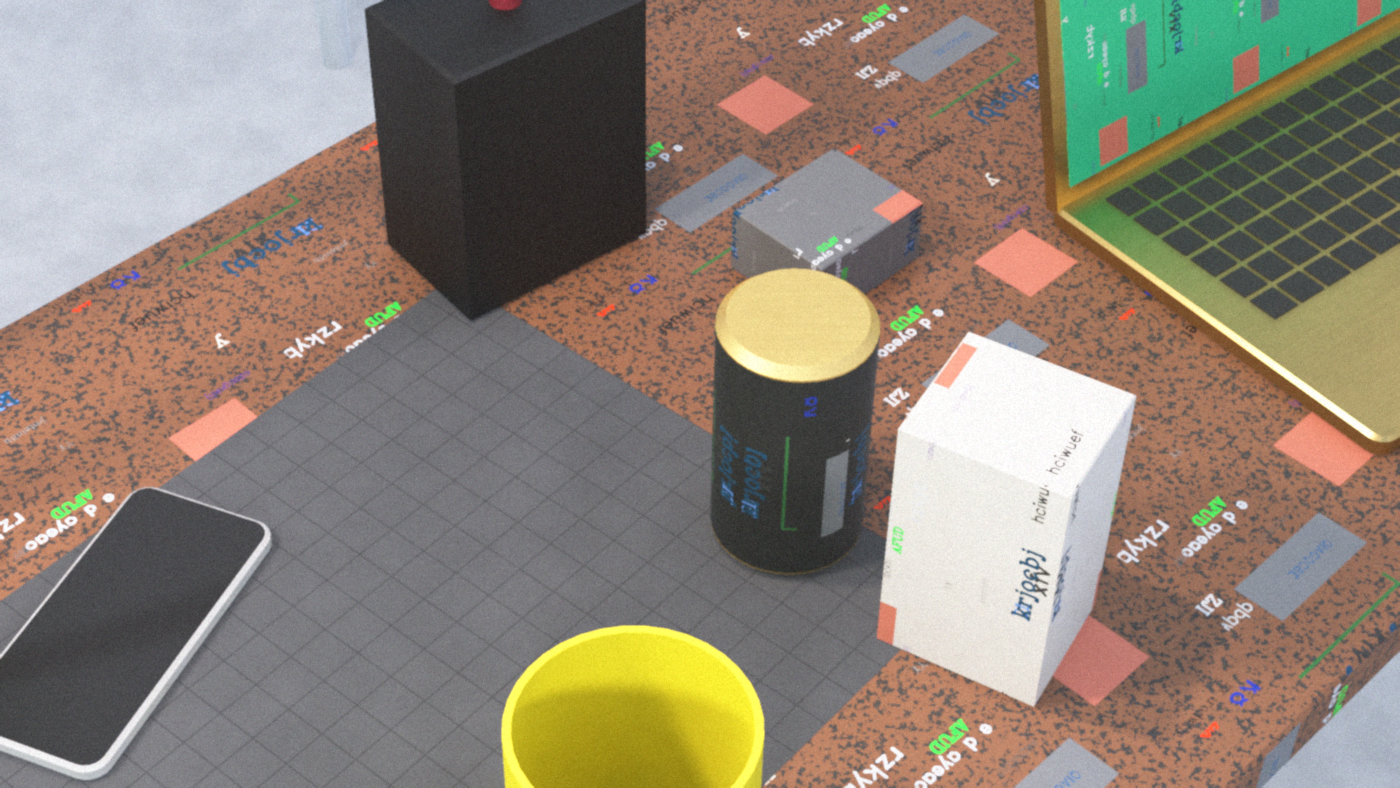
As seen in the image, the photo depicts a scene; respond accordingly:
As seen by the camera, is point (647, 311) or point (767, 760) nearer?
point (767, 760)

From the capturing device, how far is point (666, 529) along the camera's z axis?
1033 mm

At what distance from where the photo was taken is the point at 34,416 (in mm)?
1077

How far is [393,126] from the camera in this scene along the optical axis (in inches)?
43.22

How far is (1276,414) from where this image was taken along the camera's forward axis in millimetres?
1090

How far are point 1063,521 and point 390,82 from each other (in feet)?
1.261

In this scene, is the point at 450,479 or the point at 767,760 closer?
the point at 767,760

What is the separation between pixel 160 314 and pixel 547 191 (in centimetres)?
19.4

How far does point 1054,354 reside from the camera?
43.97 inches

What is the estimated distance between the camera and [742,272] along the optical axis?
1.152 meters

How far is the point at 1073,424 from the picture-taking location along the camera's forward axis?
0.907 metres

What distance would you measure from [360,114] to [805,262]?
1.193m

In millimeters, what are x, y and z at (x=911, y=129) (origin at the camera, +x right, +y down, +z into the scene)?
(110, -137, 1238)

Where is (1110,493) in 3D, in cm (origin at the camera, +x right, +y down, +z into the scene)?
(16.3, 3.9, 94.5)

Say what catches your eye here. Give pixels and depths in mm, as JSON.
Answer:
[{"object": "can", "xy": [792, 419], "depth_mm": 946}, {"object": "phone", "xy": [122, 629], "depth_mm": 978}]

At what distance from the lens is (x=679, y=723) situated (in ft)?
2.892

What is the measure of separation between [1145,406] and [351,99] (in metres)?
1.299
